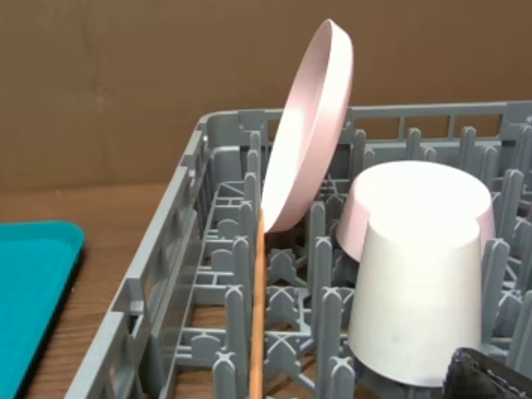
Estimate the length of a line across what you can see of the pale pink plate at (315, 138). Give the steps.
Actual size ≈ 15.8 cm
Edge pixels: (275, 230), (342, 30)
Size in the image = √((342 - 275)² + (230 - 30)²) = 211 px
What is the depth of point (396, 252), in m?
0.253
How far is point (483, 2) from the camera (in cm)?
53.2
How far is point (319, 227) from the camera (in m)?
0.353
